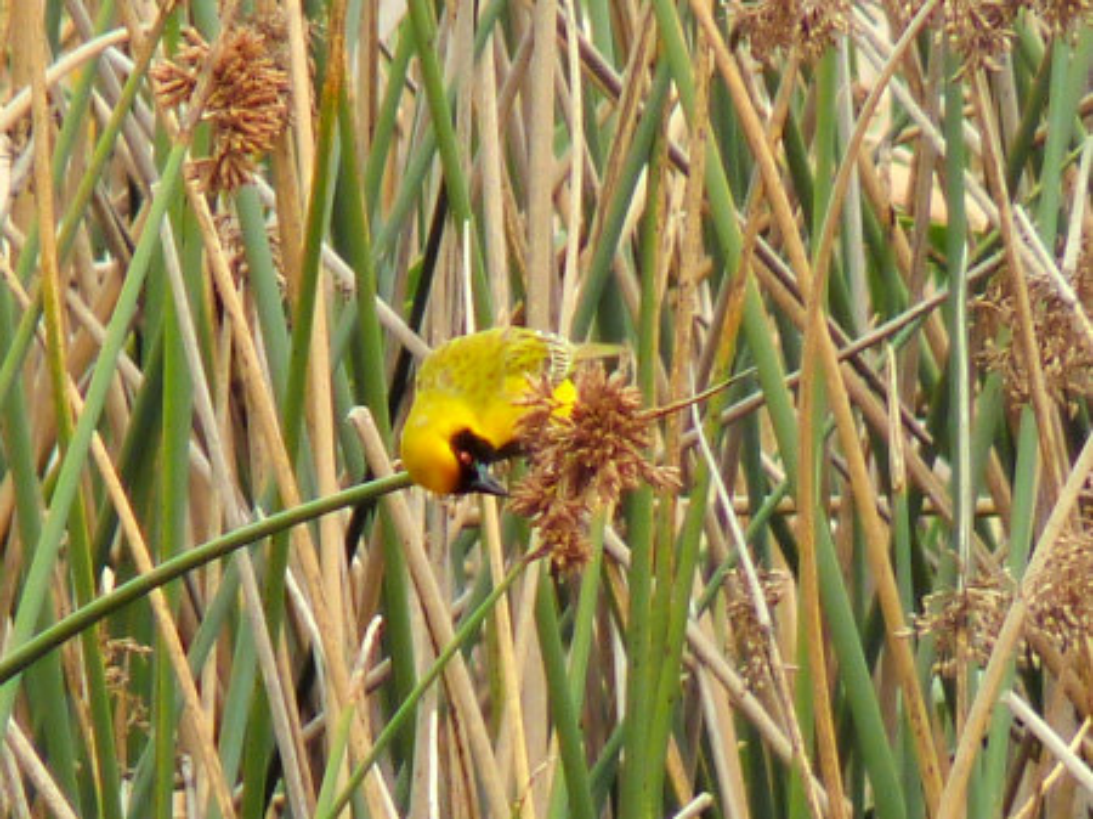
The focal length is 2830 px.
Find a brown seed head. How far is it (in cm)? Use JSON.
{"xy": [581, 458], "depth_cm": 129.9}
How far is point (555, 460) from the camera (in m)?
1.31
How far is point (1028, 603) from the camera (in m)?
1.55
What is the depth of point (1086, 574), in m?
1.56
